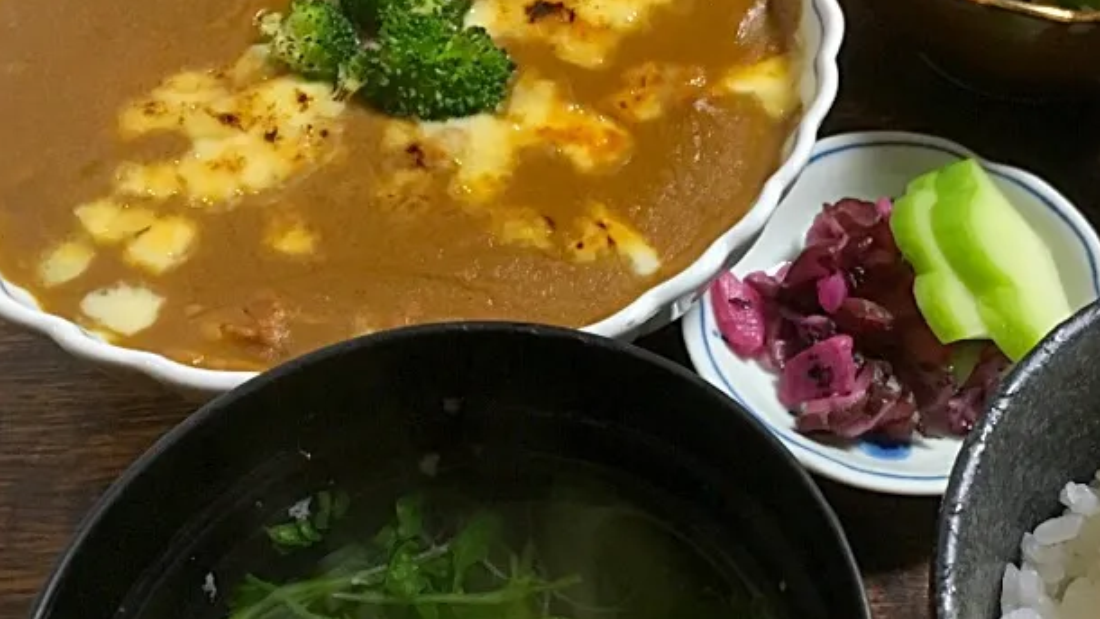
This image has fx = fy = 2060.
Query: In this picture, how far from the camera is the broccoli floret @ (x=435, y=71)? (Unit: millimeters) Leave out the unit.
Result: 457
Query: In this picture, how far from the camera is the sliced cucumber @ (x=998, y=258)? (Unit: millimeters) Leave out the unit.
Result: 449
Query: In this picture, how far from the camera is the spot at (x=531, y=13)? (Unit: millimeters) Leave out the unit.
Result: 484
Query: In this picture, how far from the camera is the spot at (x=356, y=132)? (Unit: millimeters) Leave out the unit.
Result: 459
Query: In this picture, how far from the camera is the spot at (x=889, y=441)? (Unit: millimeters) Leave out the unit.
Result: 442
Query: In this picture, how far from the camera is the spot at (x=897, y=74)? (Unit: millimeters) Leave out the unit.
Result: 517
